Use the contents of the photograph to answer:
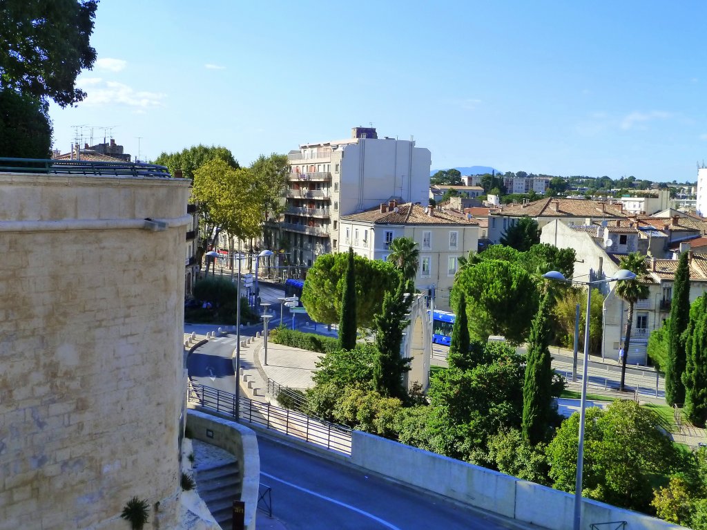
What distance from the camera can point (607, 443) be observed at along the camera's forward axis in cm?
1839

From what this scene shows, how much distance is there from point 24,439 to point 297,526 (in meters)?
9.26

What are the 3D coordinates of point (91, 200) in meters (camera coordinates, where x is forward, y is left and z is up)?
(10.20, 3.66, 0.90)

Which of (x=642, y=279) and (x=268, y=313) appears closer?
(x=642, y=279)

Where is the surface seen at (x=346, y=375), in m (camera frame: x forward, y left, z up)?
(27.34, 0.27, -4.14)

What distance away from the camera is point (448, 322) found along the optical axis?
166 feet

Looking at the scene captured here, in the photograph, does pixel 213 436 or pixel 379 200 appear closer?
pixel 213 436

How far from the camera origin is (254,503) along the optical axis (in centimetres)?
1533

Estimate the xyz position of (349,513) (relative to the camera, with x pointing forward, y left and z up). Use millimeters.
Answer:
(18469, 96, -6280)

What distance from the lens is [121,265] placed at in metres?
10.8

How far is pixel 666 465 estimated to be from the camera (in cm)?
1831

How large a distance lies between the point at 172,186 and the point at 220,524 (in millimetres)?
7853

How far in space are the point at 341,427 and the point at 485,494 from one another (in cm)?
734

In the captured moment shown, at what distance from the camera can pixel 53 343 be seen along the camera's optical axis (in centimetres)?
994

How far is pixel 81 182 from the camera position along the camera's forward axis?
9984 millimetres

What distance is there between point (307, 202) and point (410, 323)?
52141mm

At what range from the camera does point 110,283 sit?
34.8ft

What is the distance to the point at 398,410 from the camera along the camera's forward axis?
79.1 ft

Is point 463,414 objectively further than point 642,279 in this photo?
No

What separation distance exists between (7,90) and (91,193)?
472cm

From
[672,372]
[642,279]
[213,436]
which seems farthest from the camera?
[642,279]

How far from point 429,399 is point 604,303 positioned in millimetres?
22503

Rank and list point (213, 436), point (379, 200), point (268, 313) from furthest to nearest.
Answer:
point (379, 200), point (268, 313), point (213, 436)
